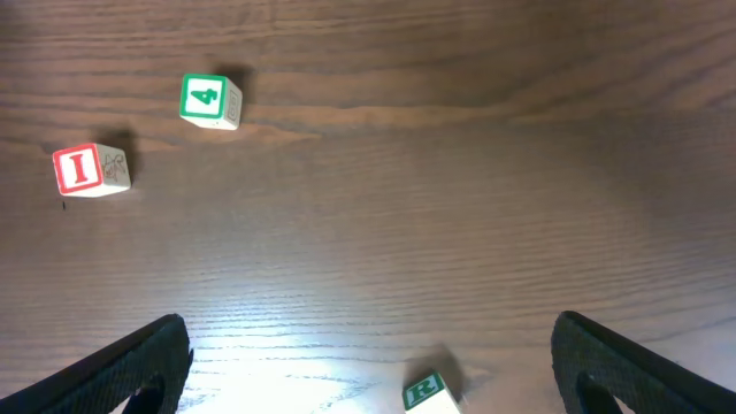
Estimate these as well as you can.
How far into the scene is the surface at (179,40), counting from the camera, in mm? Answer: 277 millimetres
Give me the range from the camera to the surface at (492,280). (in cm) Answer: 26.8 centimetres
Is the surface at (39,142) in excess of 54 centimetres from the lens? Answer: no
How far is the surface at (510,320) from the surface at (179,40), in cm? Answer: 31.8 centimetres
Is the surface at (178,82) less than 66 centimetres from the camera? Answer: yes
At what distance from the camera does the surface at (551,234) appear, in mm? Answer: 269 millimetres
